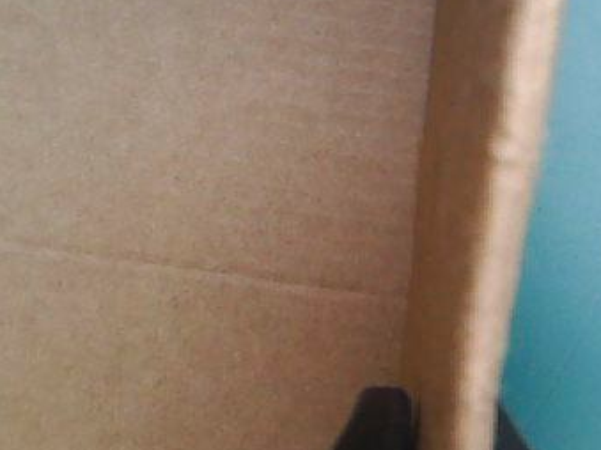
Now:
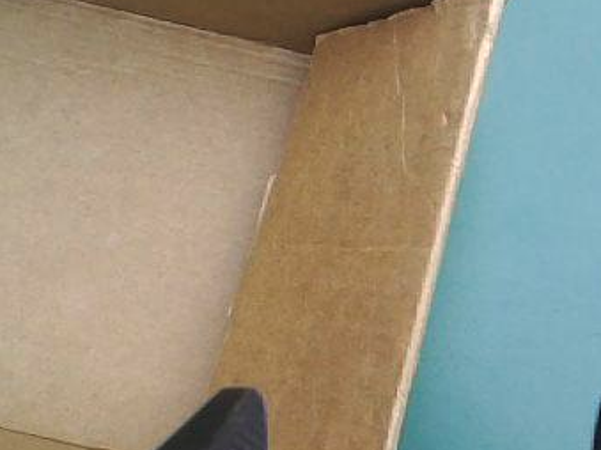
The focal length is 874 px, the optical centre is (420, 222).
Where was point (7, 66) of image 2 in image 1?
out of view
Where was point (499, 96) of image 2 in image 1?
out of view
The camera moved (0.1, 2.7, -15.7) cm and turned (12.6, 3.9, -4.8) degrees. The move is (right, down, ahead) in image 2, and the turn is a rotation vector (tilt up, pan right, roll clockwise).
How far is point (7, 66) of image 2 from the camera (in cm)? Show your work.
In image 1: out of view, so can't triangulate
Estimated depth ≈ 36.7 cm
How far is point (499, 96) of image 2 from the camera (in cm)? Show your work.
In image 1: out of view, so can't triangulate
Estimated depth ≈ 37.7 cm
